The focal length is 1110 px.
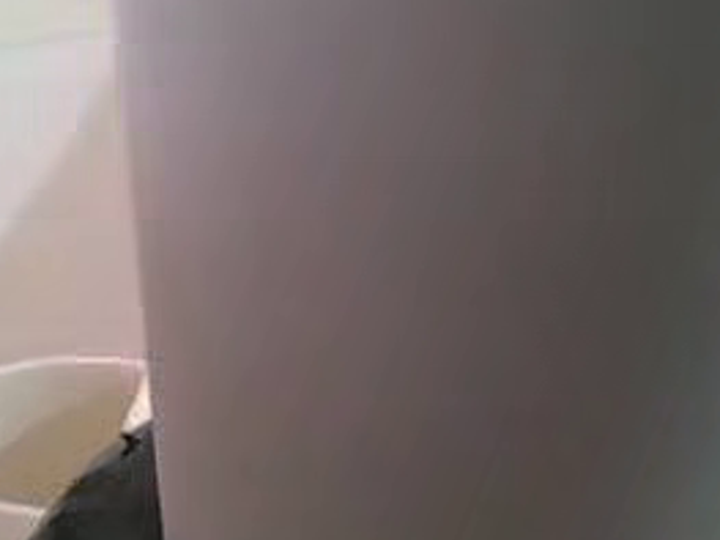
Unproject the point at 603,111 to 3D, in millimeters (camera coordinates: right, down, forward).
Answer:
(11, -7, 49)

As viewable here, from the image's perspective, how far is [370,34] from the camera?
5.1 centimetres

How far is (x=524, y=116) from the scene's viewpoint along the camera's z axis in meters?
0.050

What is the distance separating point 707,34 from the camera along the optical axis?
0.047 meters

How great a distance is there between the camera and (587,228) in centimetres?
5.2

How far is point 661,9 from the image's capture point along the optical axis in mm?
47

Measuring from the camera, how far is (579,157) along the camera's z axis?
0.050m

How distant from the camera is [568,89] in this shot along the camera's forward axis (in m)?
0.049

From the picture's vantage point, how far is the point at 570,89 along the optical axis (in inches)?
1.93

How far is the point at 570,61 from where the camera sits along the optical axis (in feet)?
0.159
